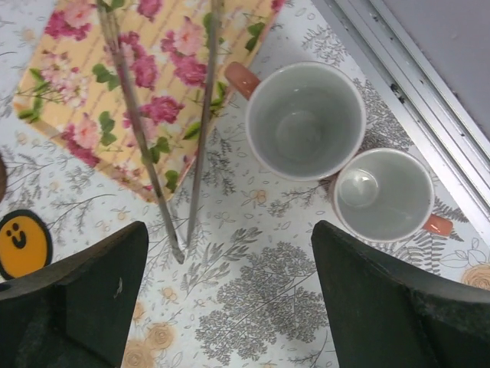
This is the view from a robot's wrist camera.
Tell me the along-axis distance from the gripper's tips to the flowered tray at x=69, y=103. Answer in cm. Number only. 22.2
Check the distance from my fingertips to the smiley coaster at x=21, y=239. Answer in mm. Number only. 341
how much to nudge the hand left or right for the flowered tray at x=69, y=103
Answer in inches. left: 7.0
